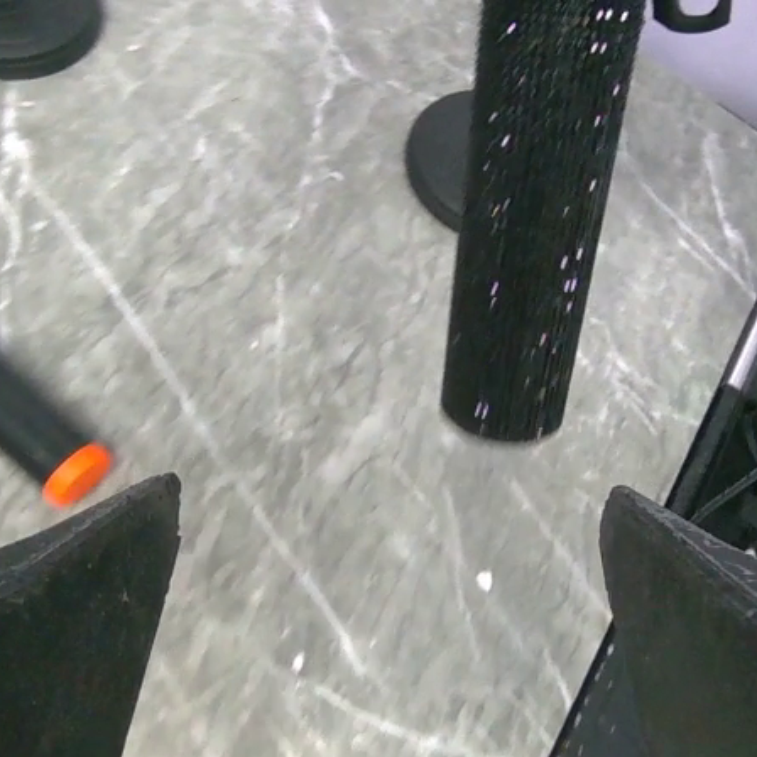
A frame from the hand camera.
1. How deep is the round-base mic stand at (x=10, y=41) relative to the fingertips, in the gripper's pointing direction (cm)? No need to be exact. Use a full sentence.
To be level with the round-base mic stand at (x=10, y=41), the gripper must still advance 35 cm.
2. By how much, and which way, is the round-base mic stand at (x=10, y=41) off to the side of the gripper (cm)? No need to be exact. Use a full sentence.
The horizontal offset in the image from the tool tip to the round-base mic stand at (x=10, y=41) is 24 cm to the left.
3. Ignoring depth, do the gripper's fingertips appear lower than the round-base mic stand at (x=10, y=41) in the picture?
Yes.
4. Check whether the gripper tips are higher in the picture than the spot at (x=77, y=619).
Yes.
